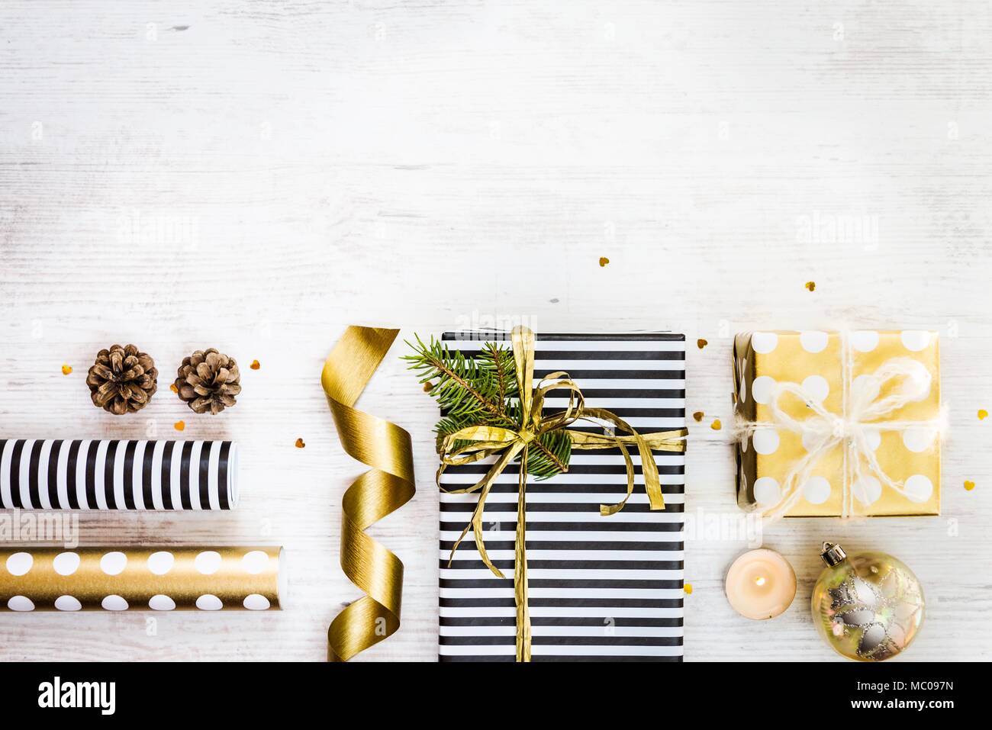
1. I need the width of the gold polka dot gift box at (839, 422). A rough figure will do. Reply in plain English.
Maybe 11 centimeters.
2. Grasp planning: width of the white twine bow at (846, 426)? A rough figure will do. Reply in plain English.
I'd estimate 11 centimeters.
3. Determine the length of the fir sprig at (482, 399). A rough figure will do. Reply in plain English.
Roughly 11 centimeters at its longest.
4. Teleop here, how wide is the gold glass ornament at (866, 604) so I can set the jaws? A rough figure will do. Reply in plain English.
roughly 6 centimeters
